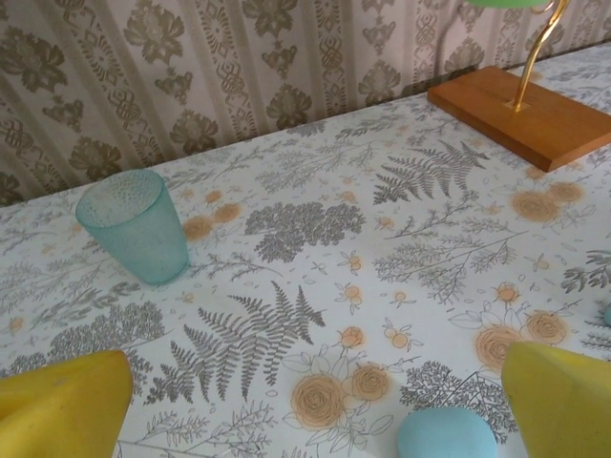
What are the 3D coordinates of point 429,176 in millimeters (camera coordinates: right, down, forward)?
(141, -63, 436)

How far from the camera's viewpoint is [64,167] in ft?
1.695

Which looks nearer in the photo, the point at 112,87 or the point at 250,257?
the point at 250,257

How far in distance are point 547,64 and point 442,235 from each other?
0.419 metres

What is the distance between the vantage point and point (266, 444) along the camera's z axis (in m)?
0.262

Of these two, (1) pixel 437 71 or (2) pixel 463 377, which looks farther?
(1) pixel 437 71

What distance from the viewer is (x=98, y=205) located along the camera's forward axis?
0.335m

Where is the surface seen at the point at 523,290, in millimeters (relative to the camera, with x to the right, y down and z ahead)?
(185, 52, 318)

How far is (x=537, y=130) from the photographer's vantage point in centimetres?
44.2

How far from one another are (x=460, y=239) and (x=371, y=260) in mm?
91

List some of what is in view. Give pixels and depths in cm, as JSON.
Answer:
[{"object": "blue case", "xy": [448, 434], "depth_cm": 22.7}]

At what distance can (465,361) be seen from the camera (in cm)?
28.4

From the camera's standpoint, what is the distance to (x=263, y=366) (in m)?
0.302

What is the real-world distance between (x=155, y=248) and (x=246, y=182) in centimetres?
16.9

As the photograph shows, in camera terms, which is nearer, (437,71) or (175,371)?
(175,371)

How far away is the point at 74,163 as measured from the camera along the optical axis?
518 millimetres

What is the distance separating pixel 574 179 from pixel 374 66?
0.988ft

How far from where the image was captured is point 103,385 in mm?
86
